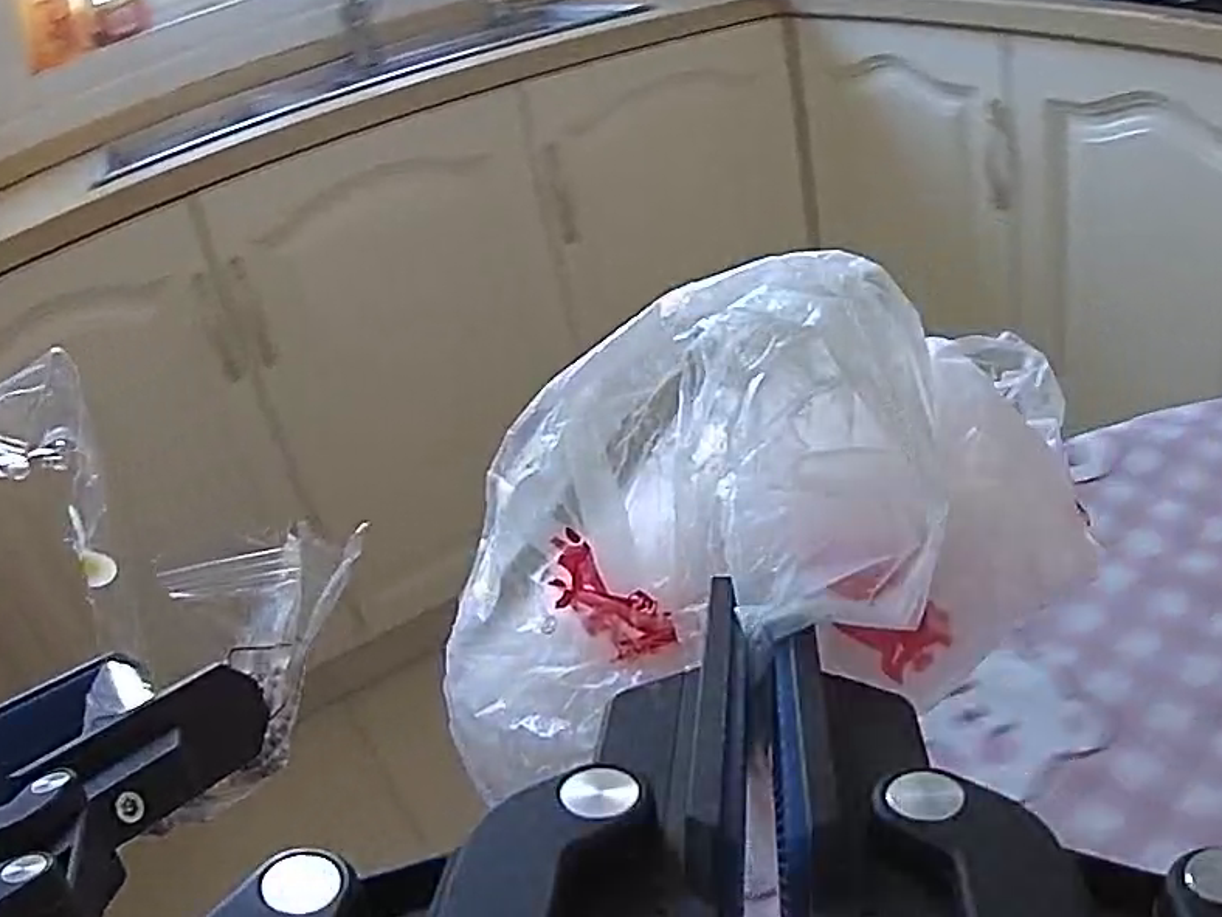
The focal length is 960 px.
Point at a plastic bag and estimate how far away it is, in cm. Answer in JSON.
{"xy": [773, 433], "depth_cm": 14.0}
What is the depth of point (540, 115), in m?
1.190
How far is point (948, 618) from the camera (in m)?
0.136
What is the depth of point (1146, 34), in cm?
91.0
